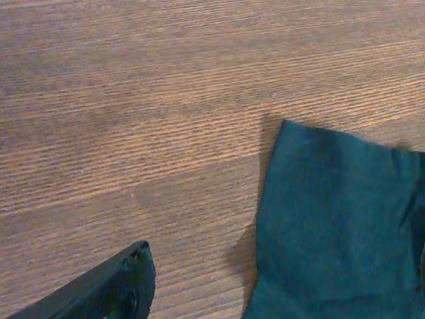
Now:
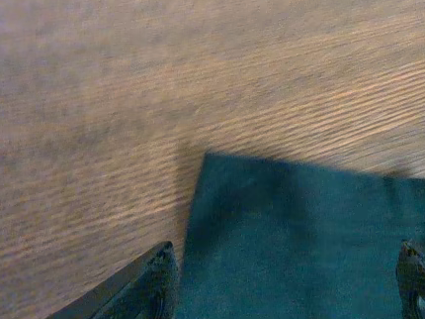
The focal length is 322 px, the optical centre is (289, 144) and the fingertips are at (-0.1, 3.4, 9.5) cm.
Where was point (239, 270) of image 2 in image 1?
[297, 196]
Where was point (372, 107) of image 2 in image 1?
[387, 102]
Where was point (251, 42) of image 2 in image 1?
[310, 50]
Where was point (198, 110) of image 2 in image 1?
[275, 93]
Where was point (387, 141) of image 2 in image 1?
[396, 126]
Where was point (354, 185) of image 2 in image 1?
[373, 151]
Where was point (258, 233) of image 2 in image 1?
[310, 174]
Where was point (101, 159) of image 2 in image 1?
[215, 119]
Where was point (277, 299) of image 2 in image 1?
[319, 216]
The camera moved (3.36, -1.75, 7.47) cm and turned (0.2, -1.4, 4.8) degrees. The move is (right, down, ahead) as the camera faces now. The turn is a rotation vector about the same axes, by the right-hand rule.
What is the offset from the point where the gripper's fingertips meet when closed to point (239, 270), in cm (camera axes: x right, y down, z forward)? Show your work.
Same point in image 1: (297, 196)
Lens distortion: small
Without the rotation = (297, 196) rotated by (-0.2, 1.4, -4.8) degrees = (309, 196)
Disparity in y = 196 - 270 = -74 px
Pixels from centre = 196 - 144 = 52 px
Depth = (focal length · move down - pixels from centre · move ahead) / disparity = (322 · (-1.75) - 52 · 7.47) / (-74) = (-563.5 - 388.44) / (-74) = -951.94 / (-74) = 12.9 cm
Right of the camera = (x - centre x) · depth / focal length = (239 - 289) · 12.9 / 322 = -2.0 cm
Down from the camera = (y - centre y) · depth / focal length = (270 - 144) · 12.9 / 322 = 5.0 cm
From the fingertips = (right, down, depth) - fingertips = (-2.0, 5.0, 12.9) - (-0.1, 3.4, 9.5) = (-1.9, 1.6, 3.4) cm
Between the fingers? no
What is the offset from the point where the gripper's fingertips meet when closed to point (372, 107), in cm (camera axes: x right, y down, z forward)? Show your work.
Same point in image 1: (387, 102)
Lens distortion: small
Without the rotation = (387, 102) rotated by (-0.2, 1.4, -4.8) degrees = (392, 94)
Disparity in x = 392 - 372 = 20 px
Pixels from centre = 392 - 289 = 103 px
Depth = (focal length · move right - pixels from centre · move ahead) / disparity = (322 · 3.36 - 103 · 7.47) / 20 = (1081.92 - 769.41) / 20 = 312.51 / 20 = 15.6 cm
Right of the camera = (x - centre x) · depth / focal length = (372 - 289) · 15.6 / 322 = 4.0 cm
Down from the camera = (y - centre y) · depth / focal length = (107 - 144) · 15.6 / 322 = -1.8 cm
From the fingertips = (right, down, depth) - fingertips = (4.0, -1.8, 15.6) - (-0.1, 3.4, 9.5) = (4.1, -5.2, 6.1) cm
Between the fingers? no
